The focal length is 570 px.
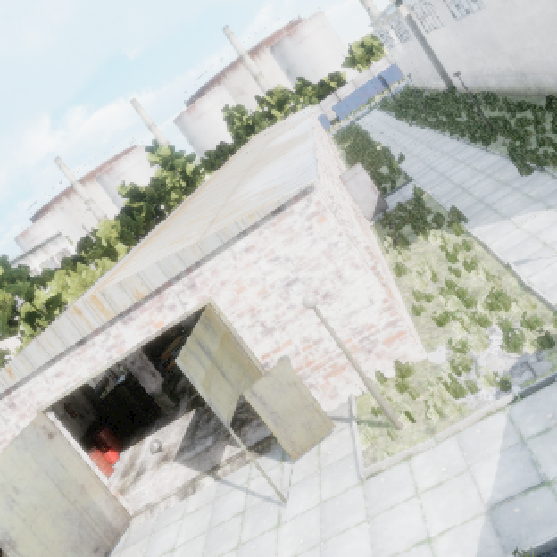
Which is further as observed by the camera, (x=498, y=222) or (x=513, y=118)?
(x=513, y=118)

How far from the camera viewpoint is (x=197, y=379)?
38.1 ft

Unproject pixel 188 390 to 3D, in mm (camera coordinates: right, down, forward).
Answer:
(-3493, 4160, 22071)

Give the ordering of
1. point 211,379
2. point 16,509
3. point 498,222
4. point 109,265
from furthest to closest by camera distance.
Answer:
point 109,265 > point 498,222 > point 16,509 > point 211,379

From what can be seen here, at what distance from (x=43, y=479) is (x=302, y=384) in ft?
23.0

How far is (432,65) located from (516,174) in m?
26.2

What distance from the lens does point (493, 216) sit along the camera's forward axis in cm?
1853

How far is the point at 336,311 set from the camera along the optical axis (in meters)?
13.7

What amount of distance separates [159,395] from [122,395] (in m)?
1.77

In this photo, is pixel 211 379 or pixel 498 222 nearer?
pixel 211 379

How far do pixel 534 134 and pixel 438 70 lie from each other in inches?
971

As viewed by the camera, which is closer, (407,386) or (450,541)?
(450,541)

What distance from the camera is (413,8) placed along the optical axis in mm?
38030

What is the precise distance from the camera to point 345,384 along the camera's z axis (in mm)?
14281

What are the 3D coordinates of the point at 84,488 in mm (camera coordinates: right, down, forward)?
(-5090, 5401, 15155)

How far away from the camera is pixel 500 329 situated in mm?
12760

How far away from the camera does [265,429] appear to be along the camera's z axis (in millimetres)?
15612

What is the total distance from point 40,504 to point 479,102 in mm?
30452

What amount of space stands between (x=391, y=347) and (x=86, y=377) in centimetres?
766

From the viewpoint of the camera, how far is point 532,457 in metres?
9.56

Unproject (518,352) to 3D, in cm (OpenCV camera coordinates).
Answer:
(473, 141, 1178)

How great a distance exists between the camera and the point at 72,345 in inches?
564

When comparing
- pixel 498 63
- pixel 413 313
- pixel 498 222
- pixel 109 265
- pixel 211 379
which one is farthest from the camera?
pixel 109 265
